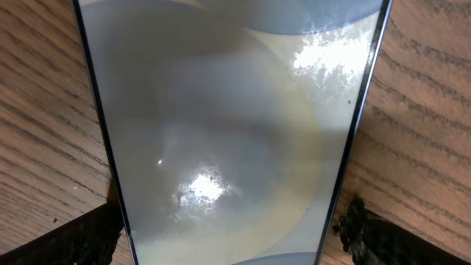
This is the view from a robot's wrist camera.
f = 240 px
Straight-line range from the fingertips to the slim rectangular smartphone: 6 centimetres.
